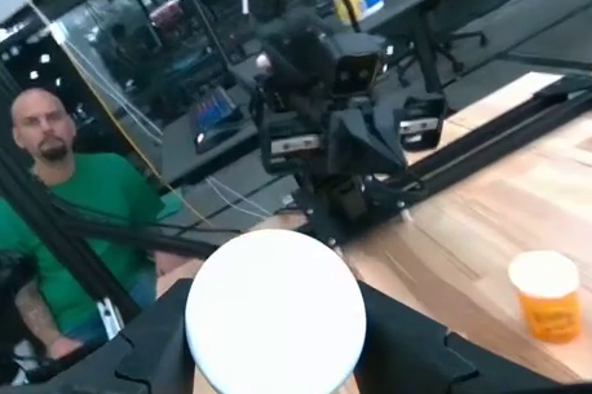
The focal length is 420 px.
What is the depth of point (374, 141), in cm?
35.8
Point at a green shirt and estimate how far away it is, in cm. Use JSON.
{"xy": [107, 189], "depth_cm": 134.5}
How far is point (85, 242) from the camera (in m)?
0.557
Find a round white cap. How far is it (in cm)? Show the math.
Location: (274, 314)
Opposite edges: (195, 361), (354, 281)
Size in pixels = sqrt((354 - 195)^2 + (361 - 281)^2) = 178 px
True size ≈ 3.5 cm
Depth = focal length * true size / size in pixels = 420 * 3.5 / 178 = 8.3 cm
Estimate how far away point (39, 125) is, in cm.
124.1
